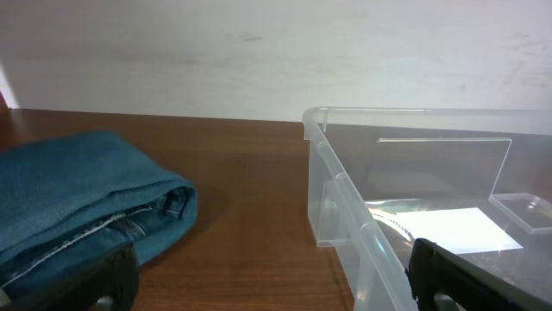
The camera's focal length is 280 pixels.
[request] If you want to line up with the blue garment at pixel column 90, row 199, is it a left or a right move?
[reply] left
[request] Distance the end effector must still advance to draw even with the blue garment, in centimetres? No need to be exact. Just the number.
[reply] 15
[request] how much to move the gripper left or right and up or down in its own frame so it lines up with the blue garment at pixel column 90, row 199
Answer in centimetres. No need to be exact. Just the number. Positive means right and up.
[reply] (-18, -9)
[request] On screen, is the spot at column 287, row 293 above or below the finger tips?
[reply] Below
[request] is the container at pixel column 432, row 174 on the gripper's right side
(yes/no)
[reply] Yes
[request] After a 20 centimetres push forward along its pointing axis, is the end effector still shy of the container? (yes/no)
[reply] Yes
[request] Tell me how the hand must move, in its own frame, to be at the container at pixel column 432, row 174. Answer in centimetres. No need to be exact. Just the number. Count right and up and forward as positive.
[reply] (21, -12, 26)
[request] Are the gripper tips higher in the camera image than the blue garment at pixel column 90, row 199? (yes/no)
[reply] No
